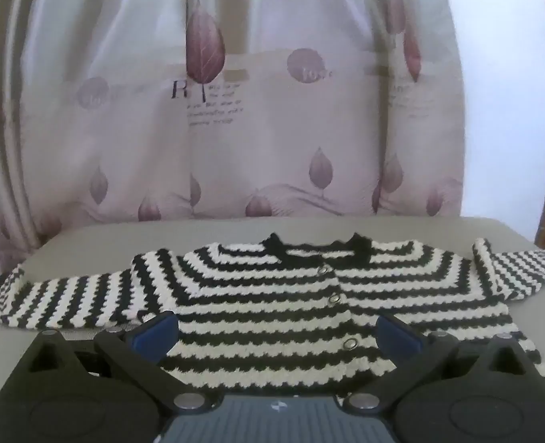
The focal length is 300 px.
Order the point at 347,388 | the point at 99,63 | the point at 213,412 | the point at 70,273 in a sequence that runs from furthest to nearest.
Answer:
the point at 99,63
the point at 70,273
the point at 347,388
the point at 213,412

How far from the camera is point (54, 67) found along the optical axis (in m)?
0.45

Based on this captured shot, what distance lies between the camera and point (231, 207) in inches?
24.81

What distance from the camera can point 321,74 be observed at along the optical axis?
1.784 ft

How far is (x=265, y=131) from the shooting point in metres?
0.57

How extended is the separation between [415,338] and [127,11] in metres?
0.70

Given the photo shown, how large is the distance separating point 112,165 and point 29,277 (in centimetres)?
29.9

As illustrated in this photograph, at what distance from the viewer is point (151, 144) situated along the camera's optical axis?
0.57 metres

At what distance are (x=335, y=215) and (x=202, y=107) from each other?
36.7cm

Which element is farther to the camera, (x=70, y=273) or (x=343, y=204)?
(x=343, y=204)

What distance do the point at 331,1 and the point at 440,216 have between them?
0.56 m

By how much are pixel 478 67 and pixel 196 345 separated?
2.740ft

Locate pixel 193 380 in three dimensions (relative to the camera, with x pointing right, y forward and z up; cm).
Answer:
(-7.5, 24.1, -14.5)

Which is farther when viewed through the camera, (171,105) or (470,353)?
(171,105)

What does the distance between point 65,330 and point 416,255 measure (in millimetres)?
542

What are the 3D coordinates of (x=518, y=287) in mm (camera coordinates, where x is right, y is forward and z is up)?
(406, 359, -100)

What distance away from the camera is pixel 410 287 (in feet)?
1.26

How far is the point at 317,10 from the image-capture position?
0.49 metres

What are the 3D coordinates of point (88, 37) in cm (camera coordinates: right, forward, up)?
(-39.3, 45.8, 40.4)

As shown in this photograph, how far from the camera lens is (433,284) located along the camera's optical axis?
38.4 cm

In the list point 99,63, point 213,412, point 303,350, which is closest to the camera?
point 213,412

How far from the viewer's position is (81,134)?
53.8 centimetres

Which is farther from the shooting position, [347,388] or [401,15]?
[401,15]
